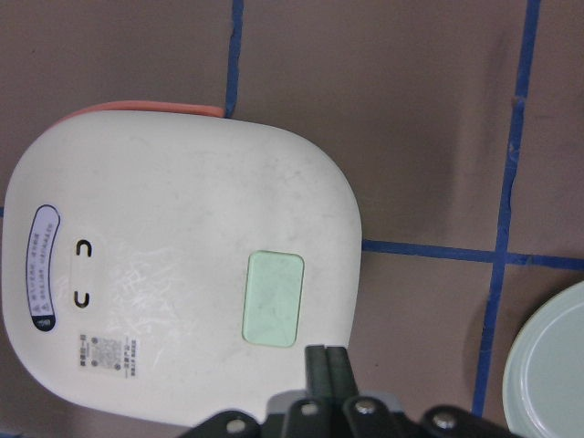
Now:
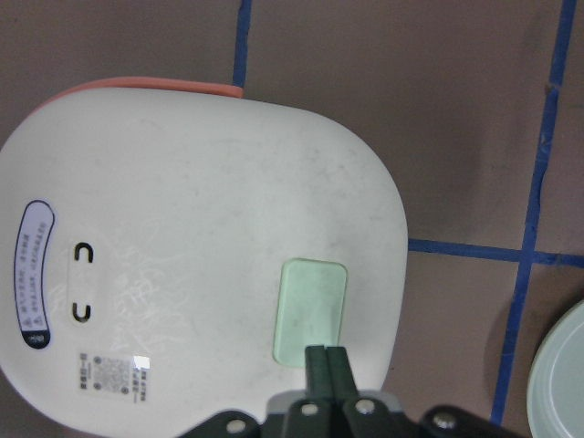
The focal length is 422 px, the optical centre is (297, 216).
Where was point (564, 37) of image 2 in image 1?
[527, 54]
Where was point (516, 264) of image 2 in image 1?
[491, 264]
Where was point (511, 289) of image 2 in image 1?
[486, 289]
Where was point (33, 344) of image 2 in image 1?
[41, 327]
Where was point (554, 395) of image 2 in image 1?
[530, 390]
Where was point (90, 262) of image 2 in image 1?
[89, 256]
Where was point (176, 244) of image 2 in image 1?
[160, 239]
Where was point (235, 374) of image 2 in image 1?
[211, 352]
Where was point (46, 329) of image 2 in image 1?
[52, 314]
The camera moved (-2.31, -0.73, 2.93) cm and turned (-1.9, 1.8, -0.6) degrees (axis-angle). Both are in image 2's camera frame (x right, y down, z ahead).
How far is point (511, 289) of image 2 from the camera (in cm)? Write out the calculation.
Match in image 1: (486, 289)
Lens distortion: small
With the camera's turn undone = (486, 289) rotated by (1.9, -1.8, 0.6) degrees = (469, 276)
Shift in x = 469 − 511 = -42 px
Pixels from centre = 469 − 297 = 172 px
Depth = (focal length × move right − pixels from centre × move ahead) / shift = (422 × (-2.31) − 172 × 2.93) / (-42) = (-974.82 − 503.96) / (-42) = -1478.78 / (-42) = 35.2 cm
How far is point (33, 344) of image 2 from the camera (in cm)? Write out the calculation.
Match in image 1: (41, 327)
Lens distortion: small
With the camera's turn undone = (41, 327) rotated by (1.9, -1.8, 0.6) degrees = (24, 311)
Shift in y = 311 − 344 = -33 px
Pixels from centre = 311 − 216 = 95 px
Depth = (focal length × move down − pixels from centre × move ahead) / shift = (422 × (-0.73) − 95 × 2.93) / (-33) = (-308.06 − 278.35) / (-33) = -586.41 / (-33) = 17.8 cm
